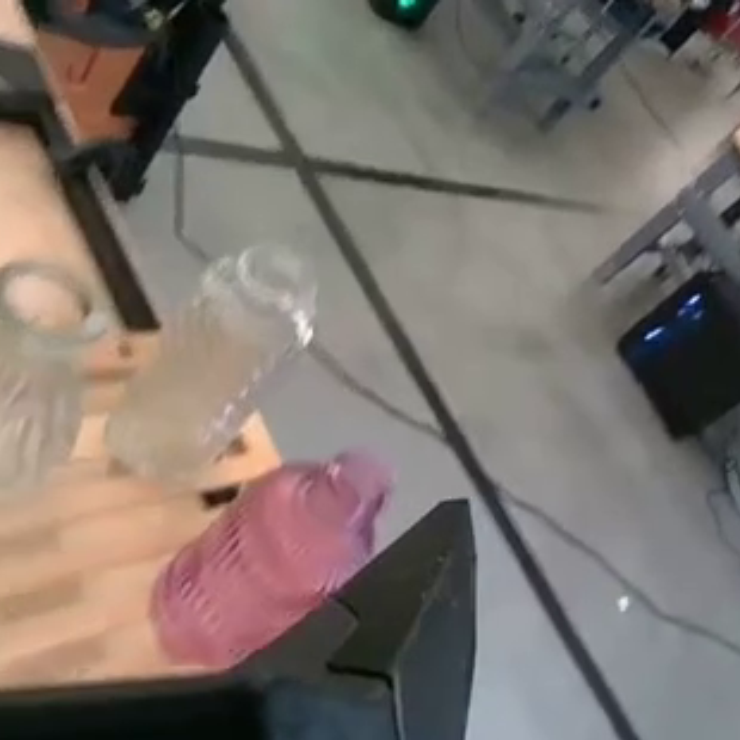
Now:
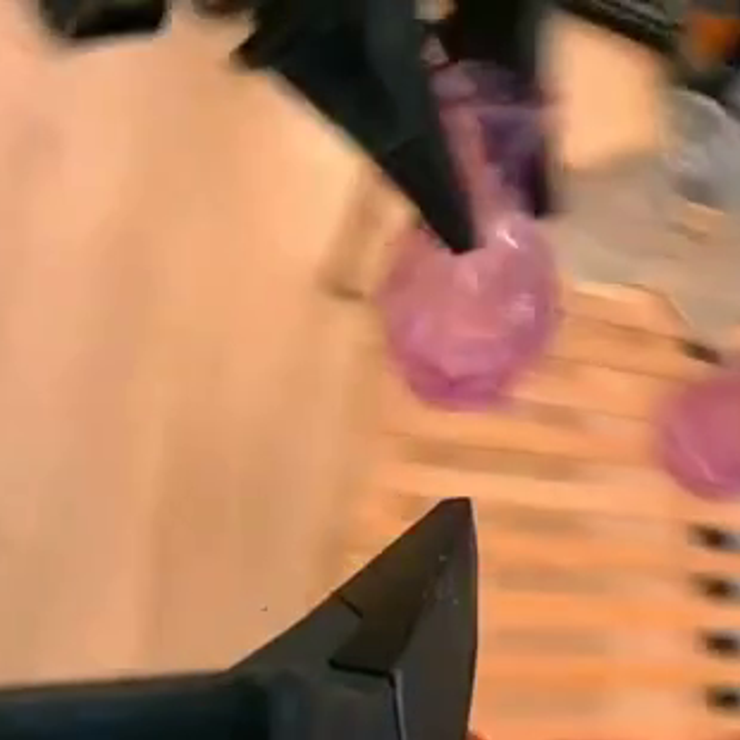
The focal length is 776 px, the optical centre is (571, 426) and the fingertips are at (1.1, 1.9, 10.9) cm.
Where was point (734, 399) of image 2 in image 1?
[239, 549]
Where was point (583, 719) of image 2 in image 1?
out of view
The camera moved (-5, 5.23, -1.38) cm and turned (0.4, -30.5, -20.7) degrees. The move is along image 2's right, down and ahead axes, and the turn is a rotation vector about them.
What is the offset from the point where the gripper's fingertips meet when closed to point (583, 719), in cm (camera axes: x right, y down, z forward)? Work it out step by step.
Match in image 1: out of view, so can't triangulate
Depth by eye ≈ 34.3 cm
Right of the camera = (x − centre x) × depth / focal length = (583 − 571) × 34.3 / 776 = 0.5 cm
Down from the camera = (y − centre y) × depth / focal length = (719 − 426) × 34.3 / 776 = 13.0 cm
Offset = (right, down, depth) − fingertips = (0.5, 13.0, 34.3) − (1.1, 1.9, 10.9) = (-0.6, 11.1, 23.4) cm
Between the fingers? no
